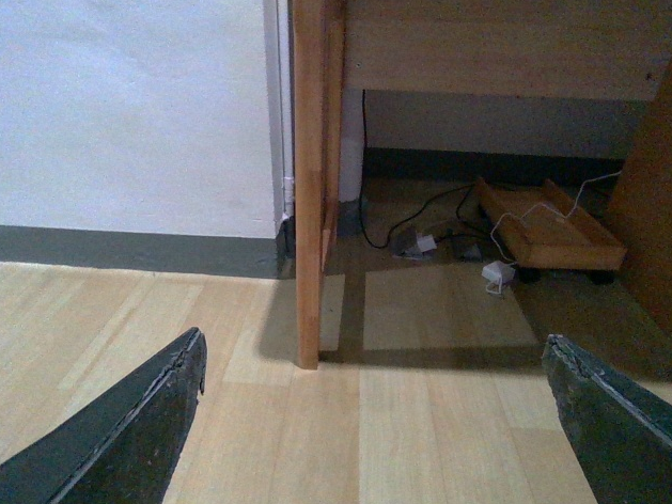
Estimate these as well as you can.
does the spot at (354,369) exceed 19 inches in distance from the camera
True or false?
True
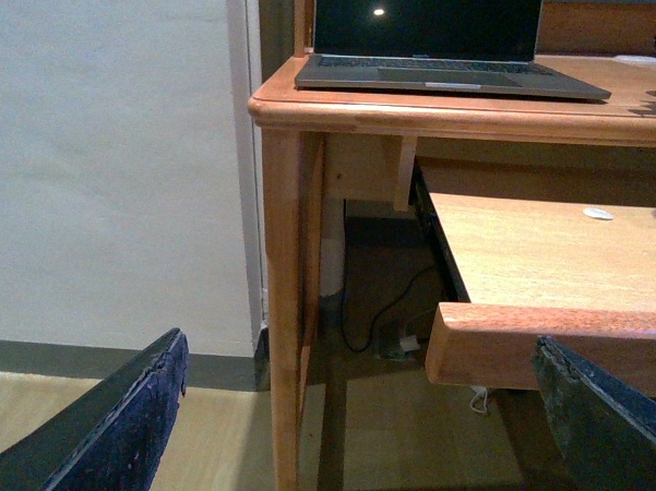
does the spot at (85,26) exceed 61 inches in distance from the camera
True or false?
False
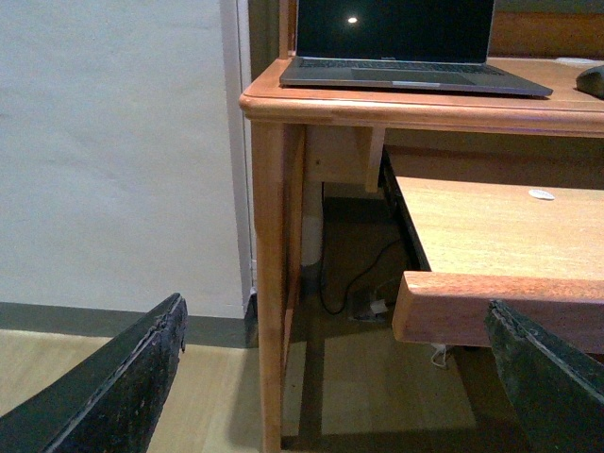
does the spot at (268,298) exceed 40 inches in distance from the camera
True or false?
False
